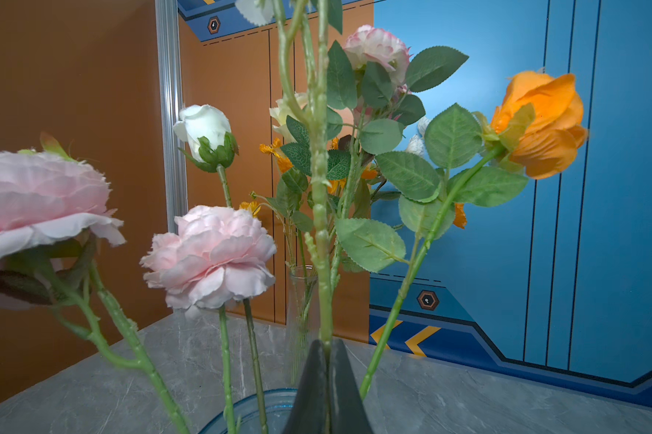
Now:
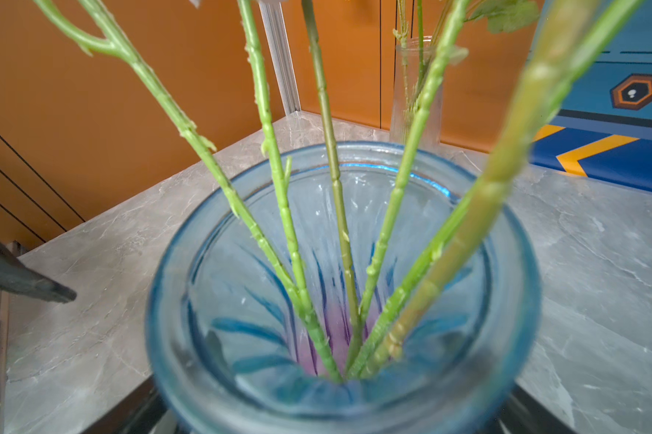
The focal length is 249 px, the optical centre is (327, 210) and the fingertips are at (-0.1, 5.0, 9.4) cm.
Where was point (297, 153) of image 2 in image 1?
[239, 405]
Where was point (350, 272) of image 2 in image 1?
out of view
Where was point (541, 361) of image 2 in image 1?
out of view
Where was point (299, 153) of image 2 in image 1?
[240, 405]
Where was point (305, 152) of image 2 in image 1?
[244, 403]
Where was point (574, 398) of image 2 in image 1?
out of view
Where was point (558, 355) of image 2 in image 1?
out of view
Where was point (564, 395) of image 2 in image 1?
out of view
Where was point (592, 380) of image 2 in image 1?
out of view
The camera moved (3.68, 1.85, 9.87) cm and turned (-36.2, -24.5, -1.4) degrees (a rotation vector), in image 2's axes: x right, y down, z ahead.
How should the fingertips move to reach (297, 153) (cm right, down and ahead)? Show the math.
Same point in image 1: (239, 405)
Lens distortion: small
Without the rotation = (239, 405) rotated by (36.2, 24.5, 1.4) degrees = (357, 213)
Parallax in x = 357 - 297 = 60 px
Pixels from centre = 357 - 327 = 30 px
Depth = (focal length × move right - pixels from centre × move ahead) / parallax = (249 × 3.68 - 30 × 9.87) / 60 = (916.32 - 296.1) / 60 = 620.22 / 60 = 10.3 cm
Right of the camera ≈ -1.2 cm
Down from the camera ≈ -2.2 cm
Offset = (right, down, depth) - fingertips = (-1.2, -2.2, 10.3) - (-0.1, 5.0, 9.4) = (-1.1, -7.2, 0.9) cm
Is that point where the fingertips would close? no
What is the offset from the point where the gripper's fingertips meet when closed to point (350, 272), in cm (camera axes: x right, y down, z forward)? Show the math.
Same point in image 1: out of view, so can't triangulate
Depth by eye ≈ 11.9 cm
Right of the camera ≈ 1.1 cm
Down from the camera ≈ 2.8 cm
Offset = (right, down, depth) - fingertips = (1.1, 2.8, 11.9) - (-0.1, 5.0, 9.4) = (1.2, -2.2, 2.5) cm
Is that point where the fingertips would close? no
